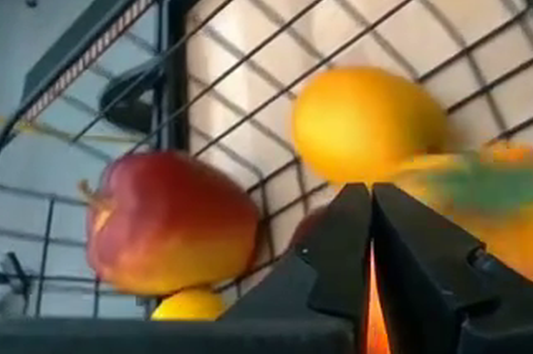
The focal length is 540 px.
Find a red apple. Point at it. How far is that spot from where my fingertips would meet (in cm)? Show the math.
Where the fingertips would meet: pixel (375, 214), depth ≈ 11.0 cm
Red apple: pixel (172, 215), depth ≈ 24.0 cm
Forward = object depth − fingertip depth = 24.0 − 11.0 = 13.0 cm
Right of the fingertips ≈ -7.8 cm
Down from the fingertips ≈ 2.4 cm
Distance = √(forward² + right² + down²) = √(13.0² + (-7.8)² + 2.4²) = 15.3 cm
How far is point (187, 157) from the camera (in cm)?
26.3
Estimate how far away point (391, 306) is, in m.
0.090
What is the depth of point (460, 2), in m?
0.259
